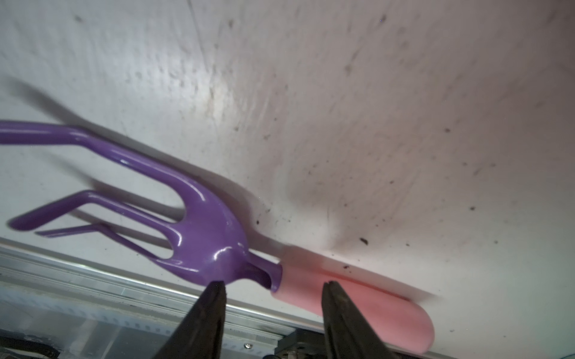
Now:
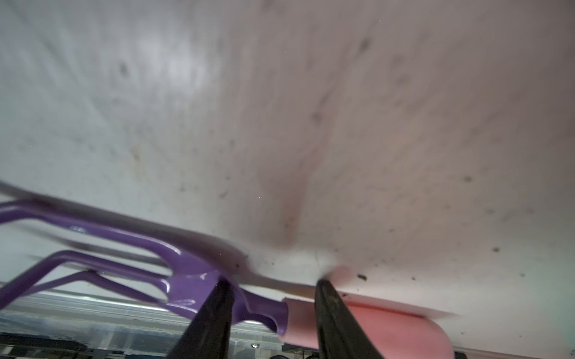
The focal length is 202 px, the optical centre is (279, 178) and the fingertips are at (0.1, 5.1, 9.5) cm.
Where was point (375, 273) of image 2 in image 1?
[375, 237]
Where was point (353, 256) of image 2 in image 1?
[359, 213]
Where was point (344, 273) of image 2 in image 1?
[349, 236]
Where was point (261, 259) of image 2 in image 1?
[280, 215]
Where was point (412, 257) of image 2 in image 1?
[407, 217]
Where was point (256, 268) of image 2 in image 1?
[273, 226]
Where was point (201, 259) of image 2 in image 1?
[225, 208]
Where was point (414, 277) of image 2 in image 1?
[408, 242]
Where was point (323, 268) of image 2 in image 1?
[332, 227]
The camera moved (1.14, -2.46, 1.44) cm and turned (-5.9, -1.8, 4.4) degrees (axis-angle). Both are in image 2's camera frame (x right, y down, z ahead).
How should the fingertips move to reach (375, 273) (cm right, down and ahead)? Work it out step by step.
Same point in image 1: (375, 237)
Lens distortion: small
Without the rotation = (375, 237) rotated by (5.9, 1.8, -4.4) degrees = (384, 208)
Parallax in y = 208 - 273 = -65 px
Pixels from centre = 208 - 178 = 30 px
Depth = (focal length * move down - pixels from centre * move ahead) / parallax = (202 * (-2.46) - 30 * 1.44) / (-65) = (-496.92 - 43.2) / (-65) = -540.12 / (-65) = 8.3 cm
Right of the camera: about 4.0 cm
Down from the camera: about 3.7 cm
Offset = (right, down, depth) - fingertips = (4.0, 3.7, 8.3) - (0.1, 5.1, 9.5) = (3.9, -1.4, -1.2) cm
Between the fingers? no
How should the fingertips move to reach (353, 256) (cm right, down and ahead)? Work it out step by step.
Same point in image 1: (359, 213)
Lens distortion: small
Without the rotation = (359, 213) rotated by (5.9, 1.8, -4.4) degrees = (367, 186)
Parallax in y = 186 - 256 = -70 px
Pixels from centre = 186 - 178 = 8 px
Depth = (focal length * move down - pixels from centre * move ahead) / parallax = (202 * (-2.46) - 8 * 1.44) / (-70) = (-496.92 - 11.52) / (-70) = -508.44 / (-70) = 7.3 cm
Right of the camera: about 2.7 cm
Down from the camera: about 2.6 cm
Offset = (right, down, depth) - fingertips = (2.7, 2.6, 7.3) - (0.1, 5.1, 9.5) = (2.6, -2.5, -2.2) cm
Between the fingers? no
